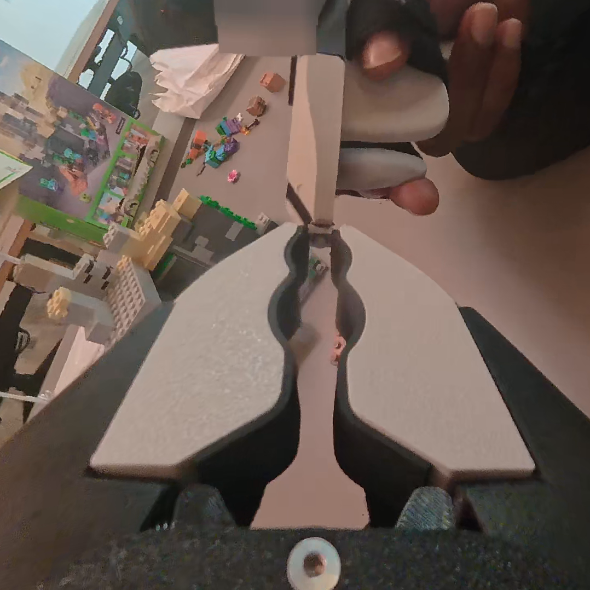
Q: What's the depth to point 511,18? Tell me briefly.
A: 17.5 cm, roughly.
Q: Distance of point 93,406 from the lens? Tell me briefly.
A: Roughly 7.5 cm.
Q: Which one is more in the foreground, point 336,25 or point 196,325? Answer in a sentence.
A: Point 196,325 is nearer the lens.
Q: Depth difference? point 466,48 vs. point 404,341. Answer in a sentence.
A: It's 8.7 cm farther away.
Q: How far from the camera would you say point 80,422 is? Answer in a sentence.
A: Its depth is about 7.3 cm.
